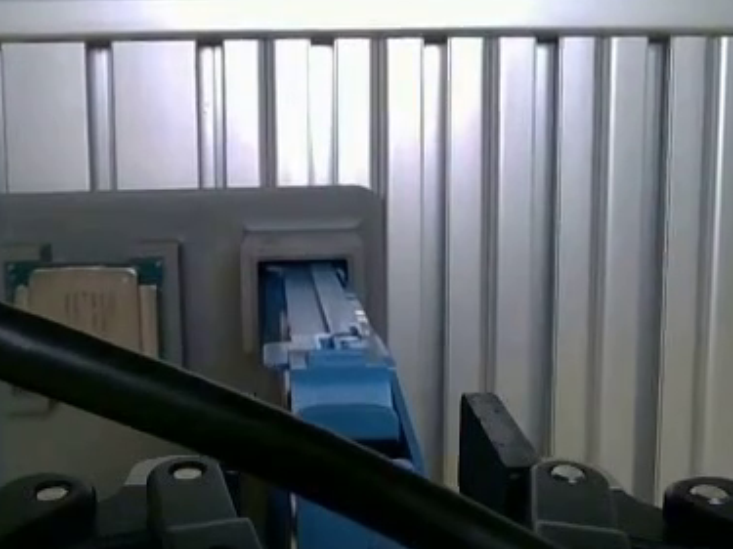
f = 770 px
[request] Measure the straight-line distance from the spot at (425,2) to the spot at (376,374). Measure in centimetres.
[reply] 18.4 centimetres
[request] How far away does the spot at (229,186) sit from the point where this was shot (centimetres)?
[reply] 26.9 centimetres
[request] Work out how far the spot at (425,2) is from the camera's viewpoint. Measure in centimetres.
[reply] 26.8 centimetres
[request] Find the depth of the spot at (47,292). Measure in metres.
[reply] 0.251 metres
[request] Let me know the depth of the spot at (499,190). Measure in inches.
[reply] 11.1 inches
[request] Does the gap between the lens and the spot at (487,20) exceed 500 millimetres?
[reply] No
